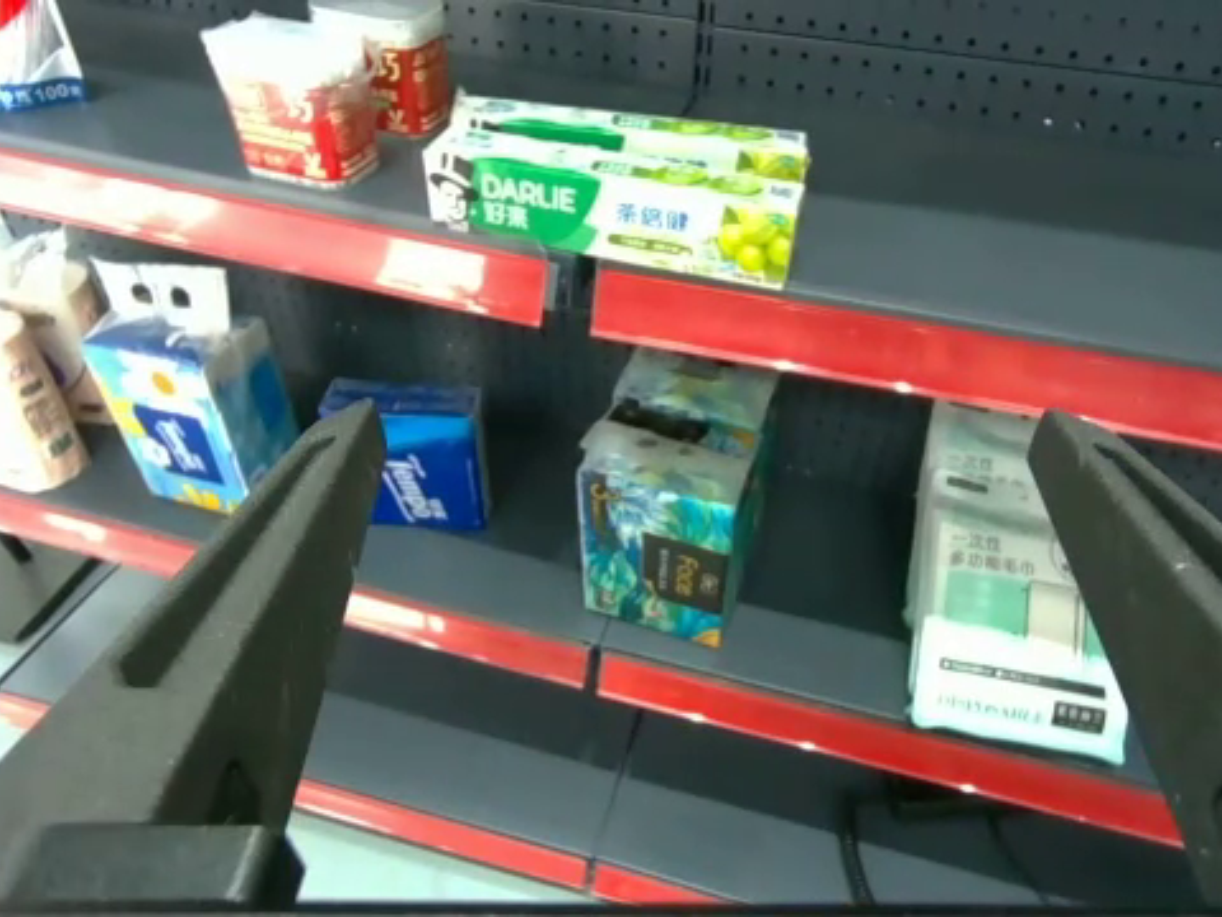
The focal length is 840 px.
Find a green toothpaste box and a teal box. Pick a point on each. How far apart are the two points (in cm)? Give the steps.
Green toothpaste box: pixel (721, 149), depth ≈ 51.0 cm
Teal box: pixel (189, 385), depth ≈ 75.6 cm
Offset across the image ≈ 47.7 cm
Depth offset = 75.6 − 51.0 = 24.6 cm
Distance = √(offset across the image² + depth offset²) = √(47.7² + 24.6²) = 53.7 cm
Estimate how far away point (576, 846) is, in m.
1.00
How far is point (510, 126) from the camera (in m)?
0.52
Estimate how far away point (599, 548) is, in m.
0.73
